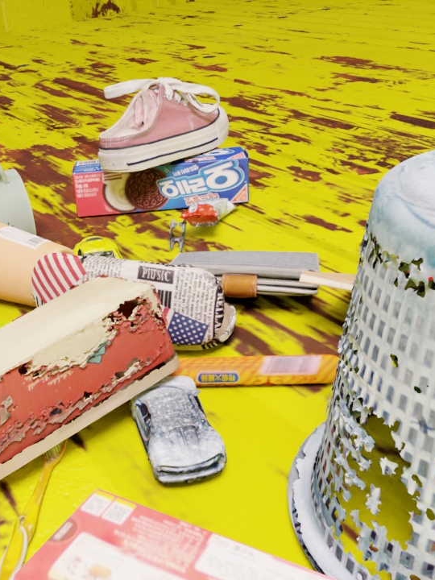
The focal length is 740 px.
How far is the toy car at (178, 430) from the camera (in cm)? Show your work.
Edges: (160, 381), (197, 480)
Real size ~ 7.0 cm
Size in pixels = sqrt((197 - 160)**2 + (480 - 381)**2) = 106 px
Distance from the camera = focal length * real size / size in pixels = 740 * 7.0 / 106 = 48.9 cm
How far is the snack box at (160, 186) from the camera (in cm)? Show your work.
Edges: (73, 190), (248, 173)
Real size ~ 20.8 cm
Size in pixels = sqrt((248 - 73)**2 + (190 - 173)**2) = 176 px
Distance from the camera = focal length * real size / size in pixels = 740 * 20.8 / 176 = 87.5 cm
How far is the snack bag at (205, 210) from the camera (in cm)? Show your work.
Edges: (182, 217), (236, 207)
Real size ~ 6.1 cm
Size in pixels = sqrt((236 - 182)**2 + (217 - 207)**2) = 55 px
Distance from the camera = focal length * real size / size in pixels = 740 * 6.1 / 55 = 82.1 cm
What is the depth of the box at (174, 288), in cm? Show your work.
Edges: (31, 288), (235, 314)
Real size ~ 16.5 cm
Size in pixels = sqrt((235 - 31)**2 + (314 - 288)**2) = 206 px
Distance from the camera = focal length * real size / size in pixels = 740 * 16.5 / 206 = 59.3 cm
